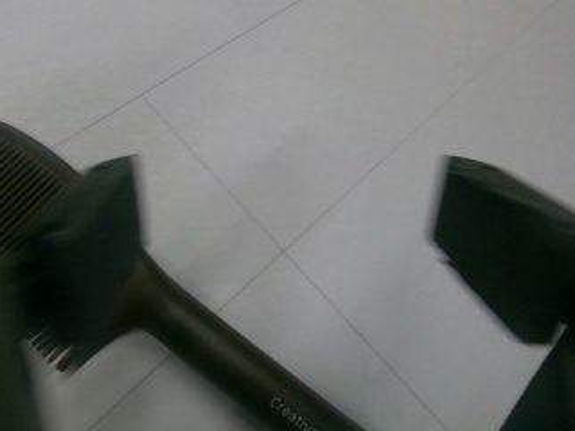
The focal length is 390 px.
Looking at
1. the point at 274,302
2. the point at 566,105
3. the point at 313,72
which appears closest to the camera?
the point at 274,302

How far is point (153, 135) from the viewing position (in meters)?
0.163

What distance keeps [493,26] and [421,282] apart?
0.163 metres

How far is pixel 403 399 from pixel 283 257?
0.071 m

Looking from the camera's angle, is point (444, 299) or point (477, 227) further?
point (444, 299)

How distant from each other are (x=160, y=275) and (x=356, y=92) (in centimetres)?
12.8

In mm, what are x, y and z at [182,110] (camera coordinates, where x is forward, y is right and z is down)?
(170, -47, -46)

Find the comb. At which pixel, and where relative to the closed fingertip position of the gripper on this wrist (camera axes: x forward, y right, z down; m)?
(180, 315), offset (0.022, -0.034, 0.038)

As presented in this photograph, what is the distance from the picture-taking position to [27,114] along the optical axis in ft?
0.504

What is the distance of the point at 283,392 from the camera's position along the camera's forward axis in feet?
0.410

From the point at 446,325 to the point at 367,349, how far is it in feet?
0.121

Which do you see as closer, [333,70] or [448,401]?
[448,401]

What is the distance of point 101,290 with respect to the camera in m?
0.077

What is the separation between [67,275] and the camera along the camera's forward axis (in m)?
0.066

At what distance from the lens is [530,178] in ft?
0.658

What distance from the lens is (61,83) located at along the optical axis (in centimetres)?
16.1

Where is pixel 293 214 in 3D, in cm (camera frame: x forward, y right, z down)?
(16.6, 0.2, 0.0)

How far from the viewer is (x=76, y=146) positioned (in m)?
0.154
